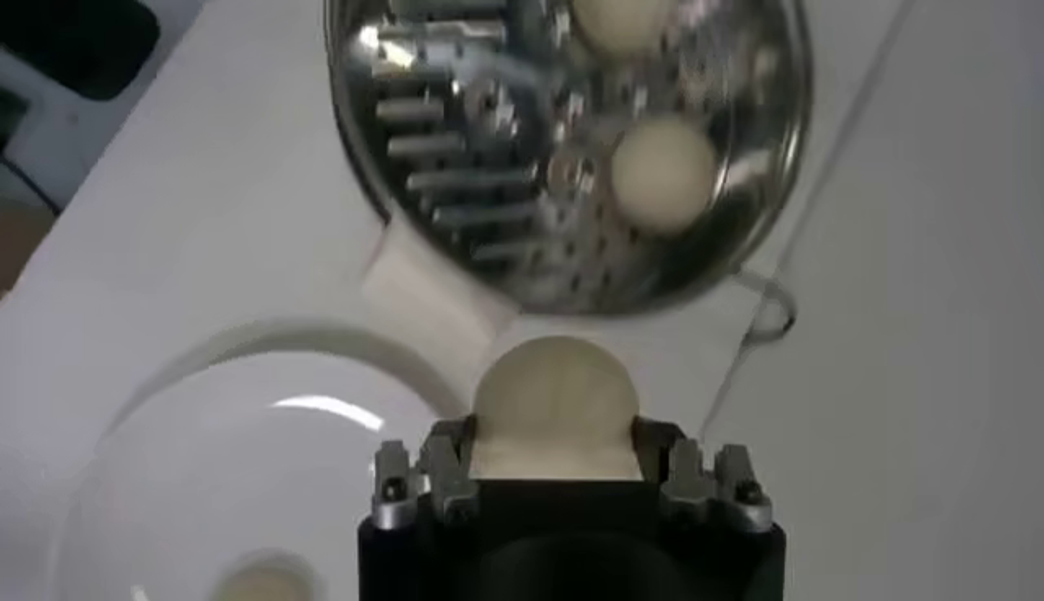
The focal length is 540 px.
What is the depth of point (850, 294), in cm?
63.8
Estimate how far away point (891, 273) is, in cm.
65.7
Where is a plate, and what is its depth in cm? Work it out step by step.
Pixel: (225, 487)
Edge pixels: (243, 360), (243, 567)
Size in the image = 567 - 360 = 207 px
Real size ≈ 17.3 cm
Depth = focal length × real size / size in the image = 540 × 17.3 / 207 = 45.1 cm
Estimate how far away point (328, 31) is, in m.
0.25
